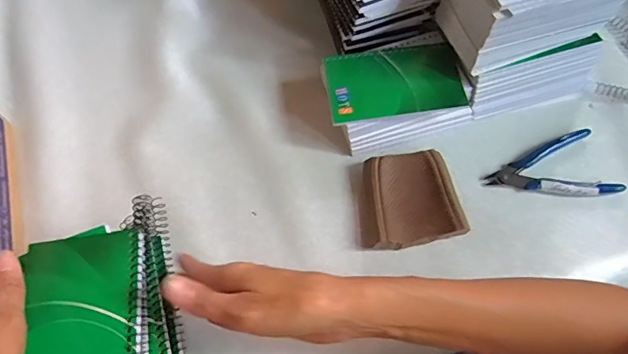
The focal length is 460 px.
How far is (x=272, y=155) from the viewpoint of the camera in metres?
0.473

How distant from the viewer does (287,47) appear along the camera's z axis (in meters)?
0.544

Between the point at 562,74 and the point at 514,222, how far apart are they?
167 mm

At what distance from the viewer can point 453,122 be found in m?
0.479

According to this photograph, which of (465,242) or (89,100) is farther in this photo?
(89,100)

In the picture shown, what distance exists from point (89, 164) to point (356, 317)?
1.088 ft

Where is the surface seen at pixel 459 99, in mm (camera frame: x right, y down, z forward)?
(139, -73, 448)

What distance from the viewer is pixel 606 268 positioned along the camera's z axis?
1.383 ft

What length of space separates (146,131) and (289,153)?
5.96 inches

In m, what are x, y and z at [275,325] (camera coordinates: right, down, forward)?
(-0.024, 0.092, 0.281)

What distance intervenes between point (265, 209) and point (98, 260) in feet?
0.542

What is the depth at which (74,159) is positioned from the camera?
474mm

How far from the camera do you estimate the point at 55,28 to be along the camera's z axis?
55.0cm

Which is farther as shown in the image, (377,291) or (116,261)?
(116,261)

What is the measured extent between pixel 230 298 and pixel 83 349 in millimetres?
105

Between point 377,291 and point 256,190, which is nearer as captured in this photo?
point 377,291

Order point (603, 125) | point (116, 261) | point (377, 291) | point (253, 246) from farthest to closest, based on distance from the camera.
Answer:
point (603, 125) → point (253, 246) → point (116, 261) → point (377, 291)

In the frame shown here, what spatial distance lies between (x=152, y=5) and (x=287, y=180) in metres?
0.281

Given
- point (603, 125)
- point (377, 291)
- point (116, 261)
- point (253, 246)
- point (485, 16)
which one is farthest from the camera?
point (603, 125)

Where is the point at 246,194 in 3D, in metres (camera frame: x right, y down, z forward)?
(-0.067, 0.018, 0.457)

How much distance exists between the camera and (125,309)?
0.310 meters

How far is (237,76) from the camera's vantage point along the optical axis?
522 millimetres

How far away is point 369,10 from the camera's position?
0.447 m
